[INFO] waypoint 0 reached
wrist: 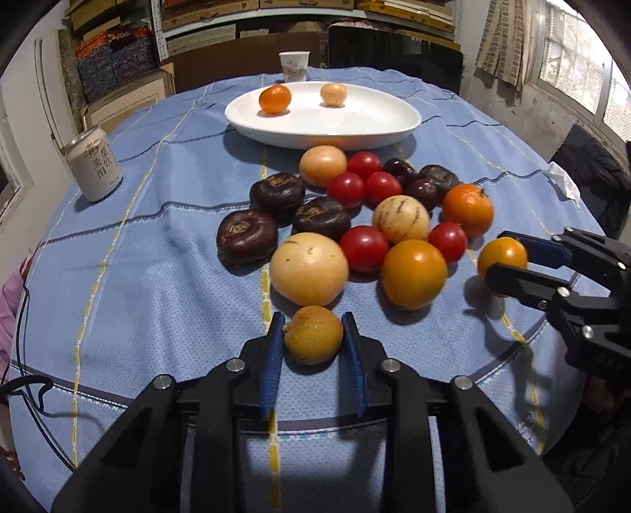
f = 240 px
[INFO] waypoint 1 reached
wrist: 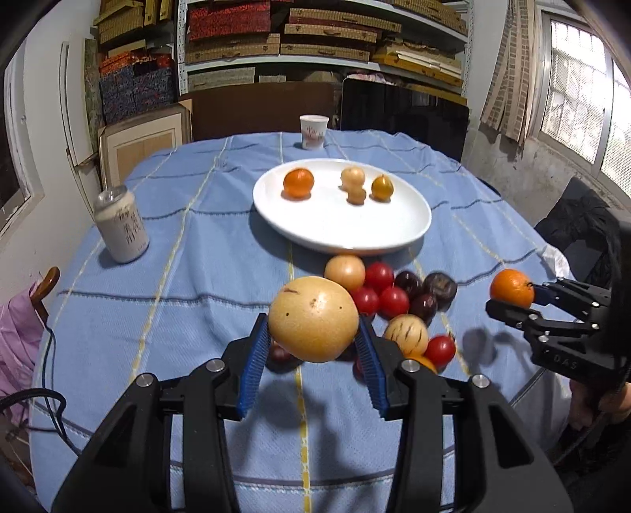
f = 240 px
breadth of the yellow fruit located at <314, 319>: 42 mm
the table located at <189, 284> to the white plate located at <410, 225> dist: 296 mm
